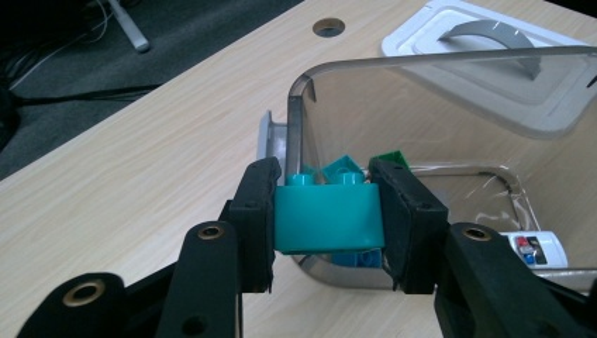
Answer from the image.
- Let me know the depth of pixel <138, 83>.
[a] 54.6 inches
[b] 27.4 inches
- a
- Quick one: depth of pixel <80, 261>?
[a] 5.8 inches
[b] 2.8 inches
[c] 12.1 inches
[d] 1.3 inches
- c
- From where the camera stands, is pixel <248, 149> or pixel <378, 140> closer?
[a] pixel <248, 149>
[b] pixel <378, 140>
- b
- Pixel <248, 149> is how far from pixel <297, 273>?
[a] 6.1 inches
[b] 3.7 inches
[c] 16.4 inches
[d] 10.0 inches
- a
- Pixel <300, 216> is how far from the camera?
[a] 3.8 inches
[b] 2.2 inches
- a
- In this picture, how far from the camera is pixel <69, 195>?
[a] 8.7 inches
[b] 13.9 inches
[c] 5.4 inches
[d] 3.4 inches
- b
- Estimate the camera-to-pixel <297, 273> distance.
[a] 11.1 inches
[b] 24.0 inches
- a
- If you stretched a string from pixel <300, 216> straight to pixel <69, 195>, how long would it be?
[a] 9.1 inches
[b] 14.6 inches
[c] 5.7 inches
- b
